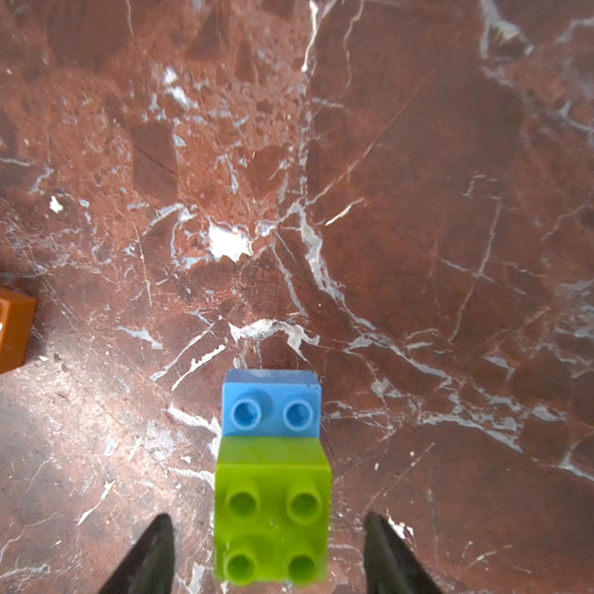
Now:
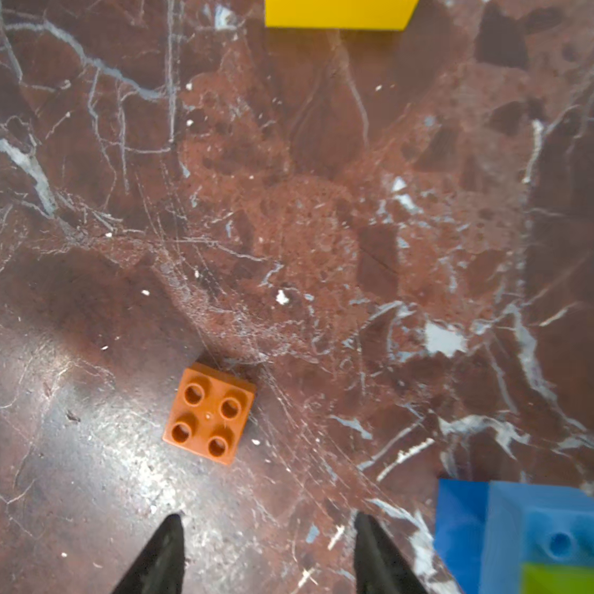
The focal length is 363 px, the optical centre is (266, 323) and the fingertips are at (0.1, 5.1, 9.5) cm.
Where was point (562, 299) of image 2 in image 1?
[346, 195]
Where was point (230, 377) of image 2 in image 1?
[4, 290]
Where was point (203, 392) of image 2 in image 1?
out of view
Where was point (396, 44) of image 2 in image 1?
out of view
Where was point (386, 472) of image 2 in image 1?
[180, 381]
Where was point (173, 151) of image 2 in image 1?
out of view
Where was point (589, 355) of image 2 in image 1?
[375, 254]
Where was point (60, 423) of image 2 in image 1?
out of view
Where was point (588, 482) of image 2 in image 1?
[379, 379]
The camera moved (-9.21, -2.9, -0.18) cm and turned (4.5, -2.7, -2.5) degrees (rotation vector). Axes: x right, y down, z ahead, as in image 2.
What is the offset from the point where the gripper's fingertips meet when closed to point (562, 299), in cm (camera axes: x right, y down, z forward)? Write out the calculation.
In image 1: (346, 195)
Lens distortion: small
With the camera's turn undone = (346, 195) rotated by (-4.5, 2.7, 2.5) degrees = (367, 229)
Disparity in x = 367 - 562 = -195 px
Pixels from centre = 367 - 266 = 101 px
Depth = (focal length · move right - pixels from centre · move ahead) / disparity = (363 · (-9.21) - 101 · (-0.18)) / (-195) = (-3343.23 - (-18.18)) / (-195) = -3325.05 / (-195) = 17.1 cm
Right of the camera = (x - centre x) · depth / focal length = (562 - 266) · 17.1 / 363 = 13.9 cm
Down from the camera = (y - centre y) · depth / focal length = (299 - 323) · 17.1 / 363 = -1.1 cm
Offset = (right, down, depth) - fingertips = (13.9, -1.1, 17.1) - (0.1, 5.1, 9.5) = (13.8, -6.2, 7.6) cm
Between the fingers? no
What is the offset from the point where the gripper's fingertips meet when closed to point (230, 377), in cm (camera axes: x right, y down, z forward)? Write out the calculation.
In image 1: (4, 290)
Lens distortion: small
With the camera's turn undone = (4, 290) rotated by (-4.5, 2.7, 2.5) degrees = (31, 309)
Disparity in x = 31 - 230 = -199 px
Pixels from centre = 31 - 266 = -235 px
Depth = (focal length · move right - pixels from centre · move ahead) / disparity = (363 · (-9.21) - (-235) · (-0.18)) / (-199) = (-3343.23 - 42.3) / (-199) = -3385.53 / (-199) = 17.0 cm
Right of the camera ≈ -1.7 cm
Down from the camera ≈ 2.3 cm
Offset = (right, down, depth) - fingertips = (-1.7, 2.3, 17.0) - (0.1, 5.1, 9.5) = (-1.8, -2.8, 7.5) cm
Between the fingers? no
